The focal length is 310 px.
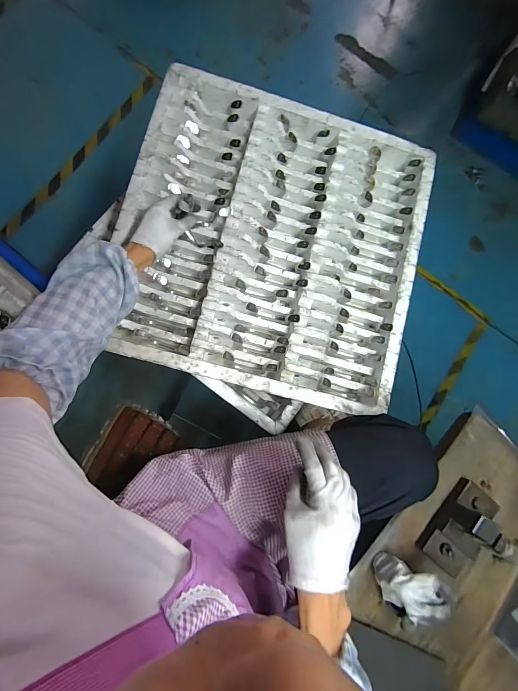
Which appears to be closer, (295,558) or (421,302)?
(295,558)

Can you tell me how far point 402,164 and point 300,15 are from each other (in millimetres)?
1580

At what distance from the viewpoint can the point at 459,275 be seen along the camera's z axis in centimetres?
168.7

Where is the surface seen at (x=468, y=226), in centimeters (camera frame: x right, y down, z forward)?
(107.4, -61.5, 163.4)

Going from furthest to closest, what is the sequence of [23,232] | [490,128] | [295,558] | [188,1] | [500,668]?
[188,1] > [490,128] > [23,232] > [500,668] > [295,558]

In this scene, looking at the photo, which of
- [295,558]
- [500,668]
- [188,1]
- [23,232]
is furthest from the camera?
[188,1]

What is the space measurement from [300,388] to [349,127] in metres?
0.513

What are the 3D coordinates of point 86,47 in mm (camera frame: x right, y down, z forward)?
(-760, -1311, 1292)

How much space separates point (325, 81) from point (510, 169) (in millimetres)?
960

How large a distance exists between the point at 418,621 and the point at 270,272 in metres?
0.560

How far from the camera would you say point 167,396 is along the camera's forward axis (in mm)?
1229

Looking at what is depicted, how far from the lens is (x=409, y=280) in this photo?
598 mm

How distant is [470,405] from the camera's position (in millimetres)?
1559

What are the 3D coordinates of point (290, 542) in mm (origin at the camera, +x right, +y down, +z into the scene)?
(31, 203, 335)

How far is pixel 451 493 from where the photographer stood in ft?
1.734

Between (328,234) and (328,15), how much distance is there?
1970 millimetres

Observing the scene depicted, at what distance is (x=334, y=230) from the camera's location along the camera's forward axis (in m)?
0.584

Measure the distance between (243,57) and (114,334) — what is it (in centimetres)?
166.5

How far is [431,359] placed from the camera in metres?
1.431

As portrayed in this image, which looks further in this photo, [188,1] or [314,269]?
[188,1]

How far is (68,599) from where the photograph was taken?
0.524 feet

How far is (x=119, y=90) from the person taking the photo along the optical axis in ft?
4.532

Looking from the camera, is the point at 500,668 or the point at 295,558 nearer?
the point at 295,558
